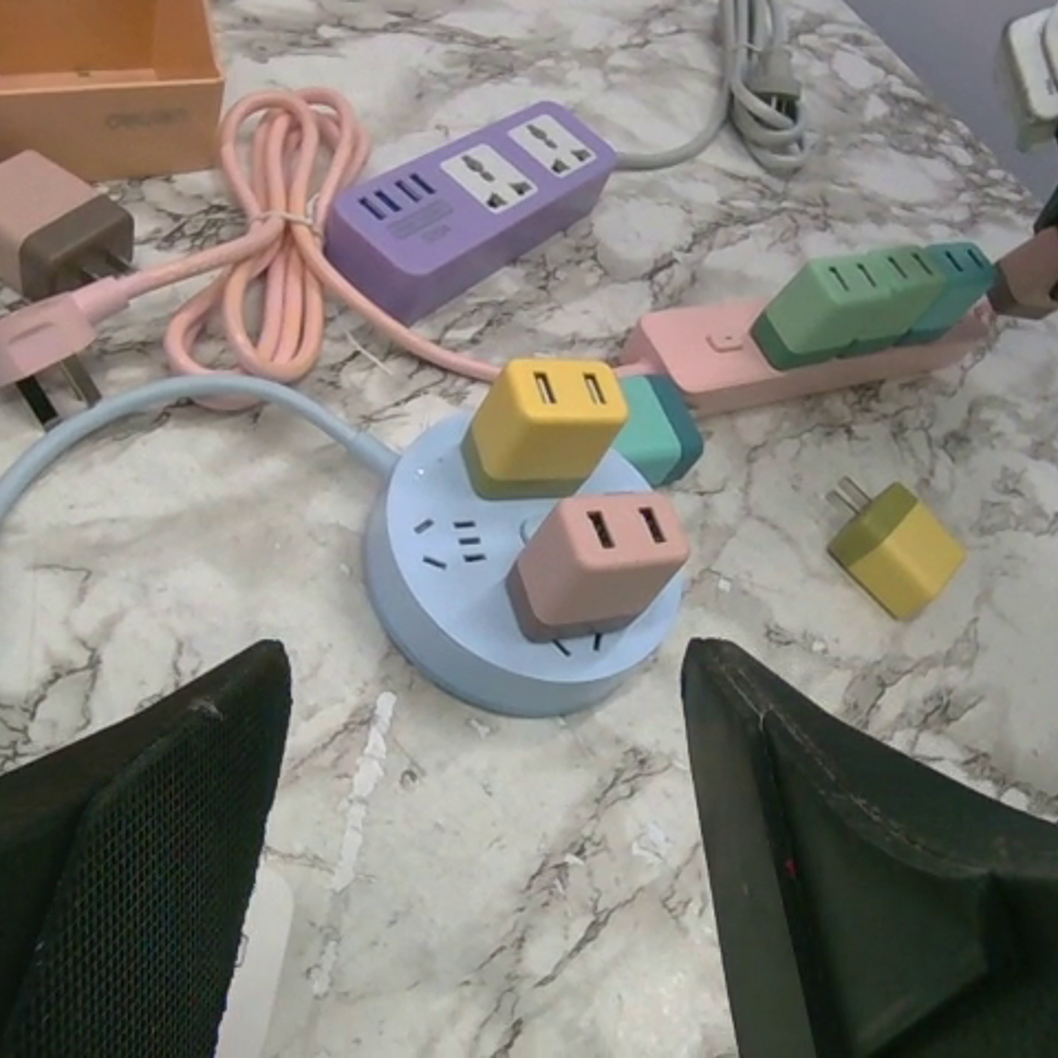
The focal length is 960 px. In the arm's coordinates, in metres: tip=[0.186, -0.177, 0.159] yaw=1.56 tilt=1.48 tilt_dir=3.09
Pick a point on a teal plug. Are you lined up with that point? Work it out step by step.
Teal plug: at (657, 441)
Where the gripper would land if lowered straight down: (312, 891)
Offset right in the image ≈ 0.108 m
Offset up in the image ≈ 0.172 m
Image right, in the arm's axes = (cos(yaw), sin(yaw)) = (cos(1.56), sin(1.56)) = (0.011, 1.000)
Image up, in the arm's axes = (-sin(yaw), cos(yaw)) = (-1.000, 0.011)
Move = offset right × image right + offset up × image up = 0.108 × (0.011, 1.000) + 0.172 × (-1.000, 0.011) = (-0.171, 0.110) m
Target = tip + move = (0.186, -0.177) + (-0.171, 0.110) = (0.015, -0.067) m
Distance to move = √((-0.171)² + 0.110²) = 0.203 m
Lined up (within 0.02 m)? 0.203 ≥ 0.02, so no
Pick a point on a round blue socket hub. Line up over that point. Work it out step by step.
Round blue socket hub: at (444, 541)
Where the gripper would land if lowered straight down: (312, 891)
Offset right in the image ≈ 0.024 m
Offset up in the image ≈ 0.104 m
Image right, in the arm's axes = (cos(yaw), sin(yaw)) = (cos(1.56), sin(1.56)) = (0.011, 1.000)
Image up, in the arm's axes = (-sin(yaw), cos(yaw)) = (-1.000, 0.011)
Move = offset right × image right + offset up × image up = 0.024 × (0.011, 1.000) + 0.104 × (-1.000, 0.011) = (-0.104, 0.025) m
Target = tip + move = (0.186, -0.177) + (-0.104, 0.025) = (0.082, -0.152) m
Distance to move = √((-0.104)² + 0.025²) = 0.107 m
Already lined up (within 0.02 m)? 0.107 ≥ 0.02, so no
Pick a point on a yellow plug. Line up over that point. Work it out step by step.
Yellow plug: at (898, 549)
Where the gripper would land if lowered straight down: (312, 891)
Offset right in the image ≈ 0.218 m
Offset up in the image ≈ 0.148 m
Image right, in the arm's axes = (cos(yaw), sin(yaw)) = (cos(1.56), sin(1.56)) = (0.011, 1.000)
Image up, in the arm's axes = (-sin(yaw), cos(yaw)) = (-1.000, 0.011)
Move = offset right × image right + offset up × image up = 0.218 × (0.011, 1.000) + 0.148 × (-1.000, 0.011) = (-0.146, 0.220) m
Target = tip + move = (0.186, -0.177) + (-0.146, 0.220) = (0.040, 0.043) m
Distance to move = √((-0.146)² + 0.220²) = 0.264 m
Already lined up (within 0.02 m)? 0.264 ≥ 0.02, so no
